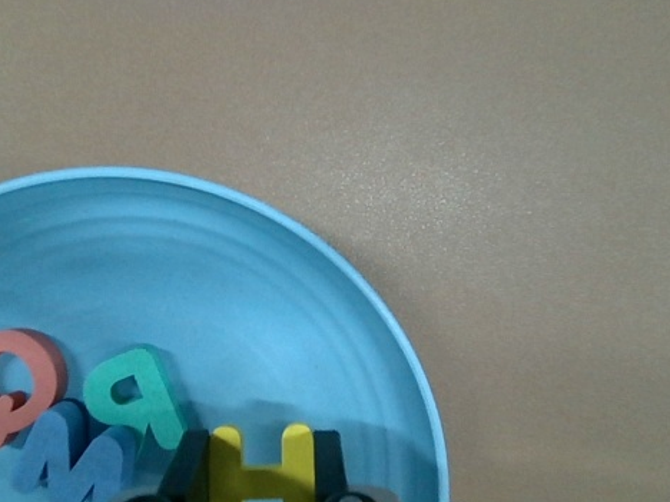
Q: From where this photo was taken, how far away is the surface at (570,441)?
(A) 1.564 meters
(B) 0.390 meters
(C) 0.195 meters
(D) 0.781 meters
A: C
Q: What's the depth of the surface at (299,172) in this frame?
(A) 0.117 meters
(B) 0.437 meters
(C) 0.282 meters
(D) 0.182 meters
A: D
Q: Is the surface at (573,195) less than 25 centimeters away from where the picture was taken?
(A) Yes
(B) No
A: A
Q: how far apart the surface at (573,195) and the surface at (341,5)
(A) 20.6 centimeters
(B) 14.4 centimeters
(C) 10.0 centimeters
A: C
